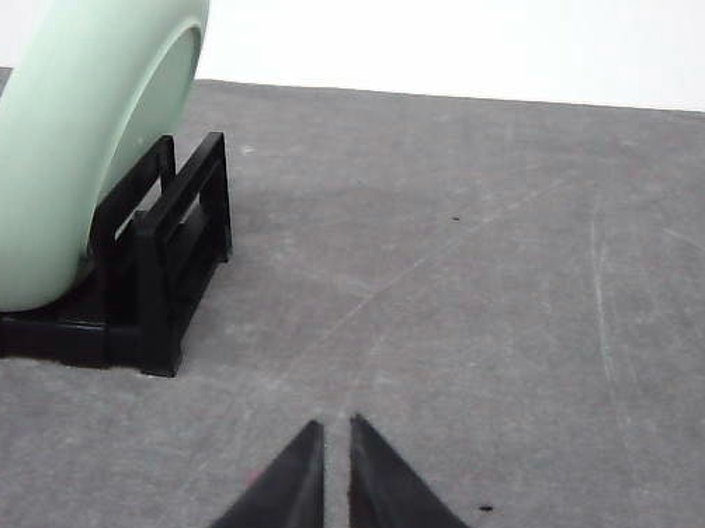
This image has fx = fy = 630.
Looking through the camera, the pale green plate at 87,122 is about 8.7 inches away.
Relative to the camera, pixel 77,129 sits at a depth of 8.6 inches.
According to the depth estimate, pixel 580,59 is 26.2 inches from the camera.
